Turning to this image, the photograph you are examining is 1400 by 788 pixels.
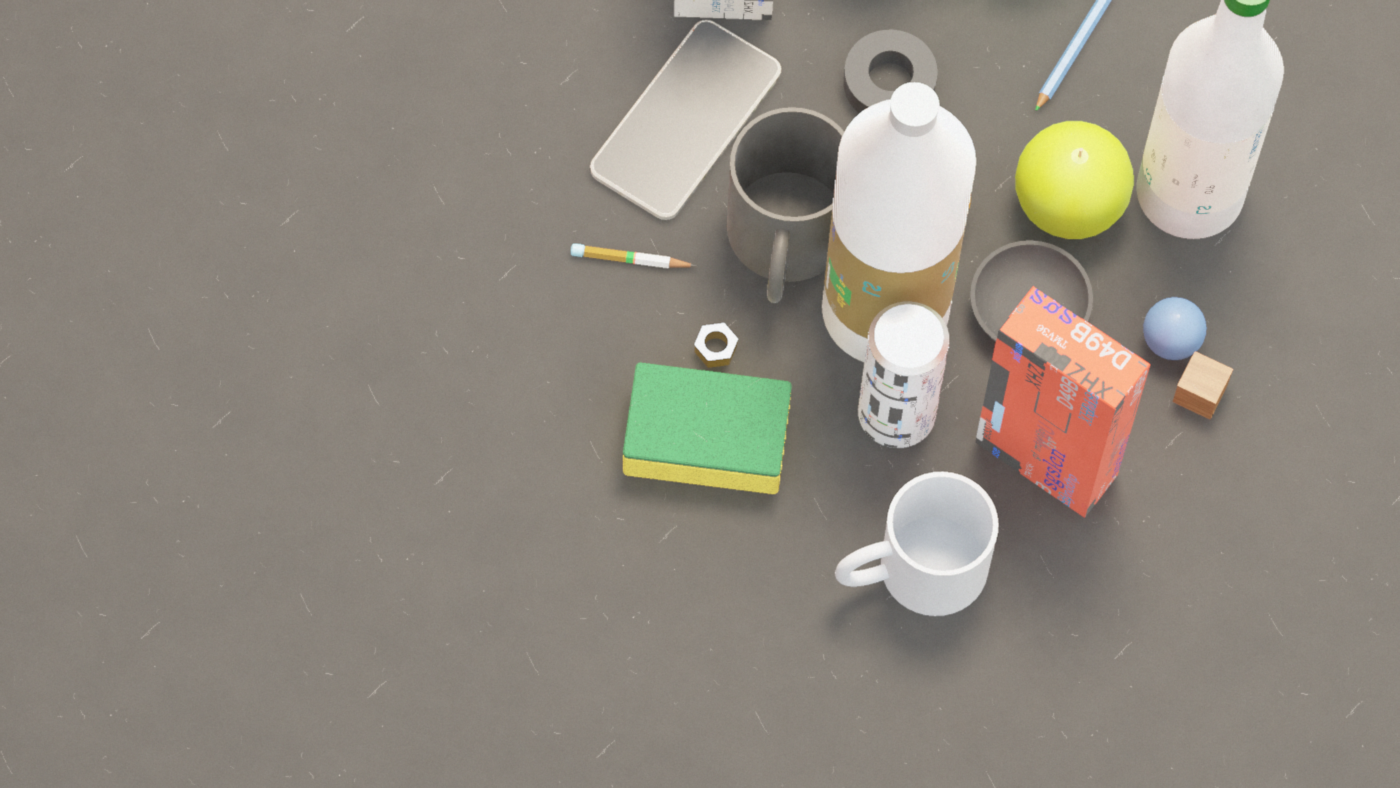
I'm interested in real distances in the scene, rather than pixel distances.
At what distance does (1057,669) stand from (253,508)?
551 mm

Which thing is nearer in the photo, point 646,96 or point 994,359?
point 994,359

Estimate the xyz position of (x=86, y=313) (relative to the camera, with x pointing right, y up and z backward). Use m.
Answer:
(-0.422, 0.055, -2.883)

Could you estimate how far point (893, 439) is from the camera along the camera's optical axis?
2836mm

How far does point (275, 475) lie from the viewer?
2839mm

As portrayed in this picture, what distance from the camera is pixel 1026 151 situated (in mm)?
2883

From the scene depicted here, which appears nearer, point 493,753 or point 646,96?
point 493,753

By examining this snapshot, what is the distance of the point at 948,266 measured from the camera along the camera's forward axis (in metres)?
2.762

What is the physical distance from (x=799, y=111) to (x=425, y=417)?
329mm

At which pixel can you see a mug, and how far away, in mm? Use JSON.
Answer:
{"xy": [931, 545], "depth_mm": 2823}

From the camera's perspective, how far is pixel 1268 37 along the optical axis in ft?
8.987

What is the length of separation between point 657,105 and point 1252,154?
1.384ft

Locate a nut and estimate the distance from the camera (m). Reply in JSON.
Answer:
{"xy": [718, 334], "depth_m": 2.877}

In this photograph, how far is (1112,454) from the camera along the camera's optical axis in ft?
9.087

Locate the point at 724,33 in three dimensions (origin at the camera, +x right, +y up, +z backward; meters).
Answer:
(0.017, 0.255, -2.966)

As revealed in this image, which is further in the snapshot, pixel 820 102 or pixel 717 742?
pixel 820 102

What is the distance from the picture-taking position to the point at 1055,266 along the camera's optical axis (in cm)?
289.7

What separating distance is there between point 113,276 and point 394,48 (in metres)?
0.260

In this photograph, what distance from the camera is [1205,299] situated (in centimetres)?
290.2
